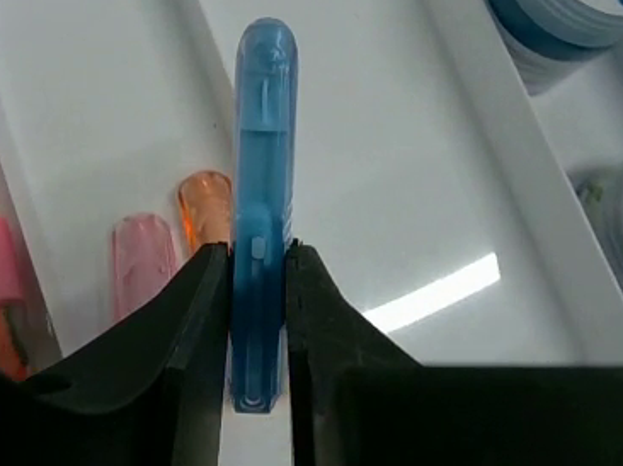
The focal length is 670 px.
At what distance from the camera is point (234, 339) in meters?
0.128

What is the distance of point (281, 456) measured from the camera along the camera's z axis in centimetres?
24.1

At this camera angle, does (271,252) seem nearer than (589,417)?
No

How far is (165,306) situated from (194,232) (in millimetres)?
139

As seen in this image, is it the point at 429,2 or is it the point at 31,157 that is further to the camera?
the point at 429,2

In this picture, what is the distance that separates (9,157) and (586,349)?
230 mm

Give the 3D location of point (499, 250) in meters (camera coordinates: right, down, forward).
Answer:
(0.075, 0.007, 0.273)

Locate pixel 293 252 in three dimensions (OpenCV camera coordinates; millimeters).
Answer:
(-4, 4, 136)

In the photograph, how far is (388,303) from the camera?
25.9 cm

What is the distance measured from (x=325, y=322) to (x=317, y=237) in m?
0.158

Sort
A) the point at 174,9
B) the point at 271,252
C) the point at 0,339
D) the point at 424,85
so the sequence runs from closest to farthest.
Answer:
the point at 271,252, the point at 0,339, the point at 174,9, the point at 424,85

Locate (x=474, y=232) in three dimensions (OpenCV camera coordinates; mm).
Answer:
(65, -1, 272)

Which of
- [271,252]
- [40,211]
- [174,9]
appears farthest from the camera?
[174,9]

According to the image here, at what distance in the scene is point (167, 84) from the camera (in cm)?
25.2

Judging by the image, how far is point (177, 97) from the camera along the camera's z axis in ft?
0.828

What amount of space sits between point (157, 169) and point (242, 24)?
0.070 meters

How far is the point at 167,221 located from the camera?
0.243m

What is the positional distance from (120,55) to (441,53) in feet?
0.437

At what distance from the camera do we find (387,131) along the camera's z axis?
0.270m

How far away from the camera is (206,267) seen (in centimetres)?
12.6

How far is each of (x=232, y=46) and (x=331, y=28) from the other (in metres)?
0.043

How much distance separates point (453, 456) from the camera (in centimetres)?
3.2

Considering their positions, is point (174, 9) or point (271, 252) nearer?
point (271, 252)
